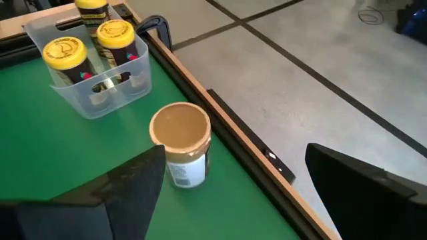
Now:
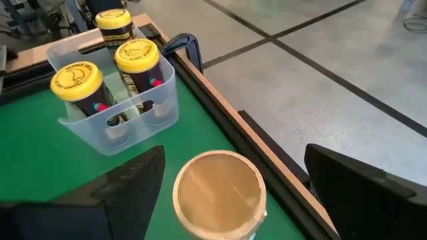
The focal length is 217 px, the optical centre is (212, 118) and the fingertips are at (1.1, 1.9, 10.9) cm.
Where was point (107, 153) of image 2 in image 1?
[89, 117]
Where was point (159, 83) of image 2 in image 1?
[135, 57]
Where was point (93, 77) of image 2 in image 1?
[80, 50]
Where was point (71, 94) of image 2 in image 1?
[61, 63]
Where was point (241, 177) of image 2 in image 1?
[199, 121]
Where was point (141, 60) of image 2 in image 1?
[119, 38]
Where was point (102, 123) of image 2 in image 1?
[86, 90]
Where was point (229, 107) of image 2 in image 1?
[199, 85]
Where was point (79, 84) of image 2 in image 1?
[68, 55]
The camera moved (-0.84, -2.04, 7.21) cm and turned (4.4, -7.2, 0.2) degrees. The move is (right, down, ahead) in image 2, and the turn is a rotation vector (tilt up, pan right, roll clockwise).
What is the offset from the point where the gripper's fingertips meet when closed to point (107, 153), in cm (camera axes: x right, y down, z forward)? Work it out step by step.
In image 1: (89, 117)
Lens distortion: small
With the camera's turn undone = (89, 117) rotated by (-4.4, 7.2, -0.2) degrees = (123, 134)
Parallax in y = 134 - 153 = -19 px
Pixels from centre = 134 - 118 = 16 px
Depth = (focal length * move down - pixels from centre * move ahead) / parallax = (217 * (-2.04) - 16 * 7.21) / (-19) = (-442.68 - 115.36) / (-19) = -558.04 / (-19) = 29.4 cm
Right of the camera ~ -14.5 cm
Down from the camera ~ 4.7 cm
Offset = (right, down, depth) - fingertips = (-14.5, 4.7, 29.4) - (1.1, 1.9, 10.9) = (-15.6, 2.8, 18.5) cm
Would the fingertips close on that exact spot? no
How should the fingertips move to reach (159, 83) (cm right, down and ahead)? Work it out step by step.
In image 1: (135, 57)
Lens distortion: small
With the camera's turn undone = (135, 57) rotated by (-4.4, 7.2, -0.2) degrees = (165, 77)
Parallax in x = 165 - 159 = 6 px, too small to triangulate
Depth ~ 26.6 cm
Right of the camera = (x - centre x) * depth / focal length = (159 - 212) * 26.6 / 217 = -6.5 cm
Down from the camera = (y - centre y) * depth / focal length = (83 - 118) * 26.6 / 217 = -4.3 cm
Offset = (right, down, depth) - fingertips = (-6.5, -4.3, 26.6) - (1.1, 1.9, 10.9) = (-7.6, -6.2, 15.7) cm
Would the fingertips close on that exact spot? no
